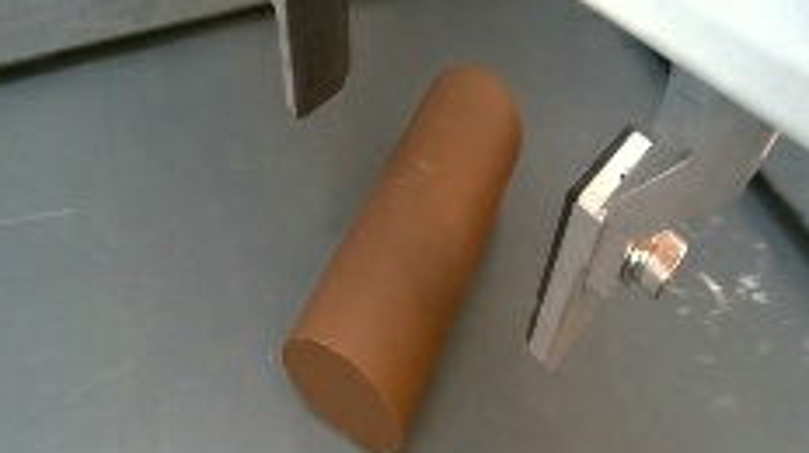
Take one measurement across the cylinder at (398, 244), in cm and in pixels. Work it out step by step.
Physical span ≈ 3.8 cm
Edge pixels: (357, 224), (469, 280)
Span in the image = √((469 − 357)² + (280 − 224)²) = 125 px
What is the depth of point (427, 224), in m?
0.164
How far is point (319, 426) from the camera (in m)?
0.178
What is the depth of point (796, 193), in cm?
21.0
